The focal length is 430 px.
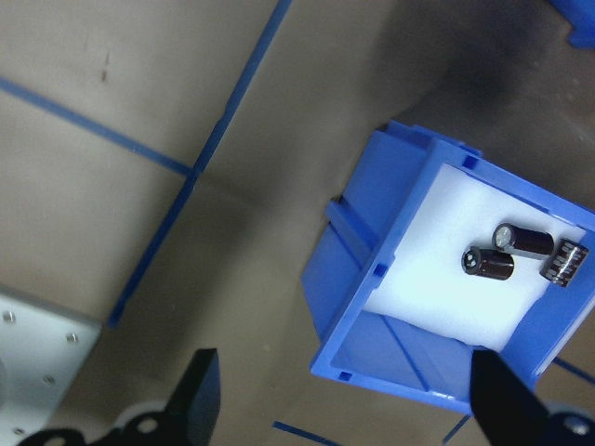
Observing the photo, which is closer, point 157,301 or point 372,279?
point 372,279

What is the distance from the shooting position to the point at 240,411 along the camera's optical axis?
496mm

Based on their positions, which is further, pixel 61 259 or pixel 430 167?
pixel 61 259

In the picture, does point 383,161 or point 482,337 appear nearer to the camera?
point 383,161

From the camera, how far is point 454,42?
0.395 m

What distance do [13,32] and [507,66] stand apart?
0.425 m

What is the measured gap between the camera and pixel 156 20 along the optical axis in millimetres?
344

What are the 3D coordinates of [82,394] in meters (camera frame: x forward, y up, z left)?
(0.447, -0.178, 0.228)

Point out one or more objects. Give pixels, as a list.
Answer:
- battery box (358, 280)

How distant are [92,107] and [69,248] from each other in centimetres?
13.1

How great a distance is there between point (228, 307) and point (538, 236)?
1.043 feet

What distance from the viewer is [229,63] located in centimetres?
36.5

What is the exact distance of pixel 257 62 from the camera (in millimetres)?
364

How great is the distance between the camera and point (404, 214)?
280 mm

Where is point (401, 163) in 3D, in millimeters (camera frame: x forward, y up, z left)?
(318, 44, -74)

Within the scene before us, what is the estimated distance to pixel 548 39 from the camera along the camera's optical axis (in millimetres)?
405

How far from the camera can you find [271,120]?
15.27 inches

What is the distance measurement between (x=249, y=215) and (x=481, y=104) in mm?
249
